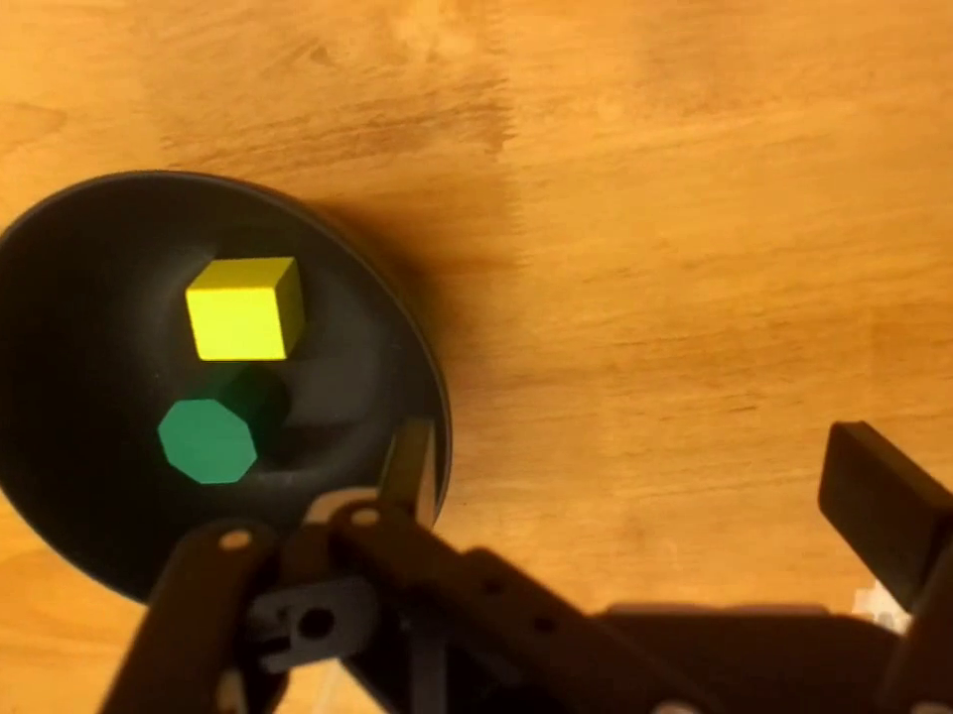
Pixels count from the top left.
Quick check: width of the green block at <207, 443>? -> approximately 3.2 centimetres
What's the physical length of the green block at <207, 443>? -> approximately 5.2 centimetres
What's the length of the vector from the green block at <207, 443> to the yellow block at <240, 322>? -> approximately 5.0 centimetres
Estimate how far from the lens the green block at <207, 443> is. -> approximately 28.1 centimetres
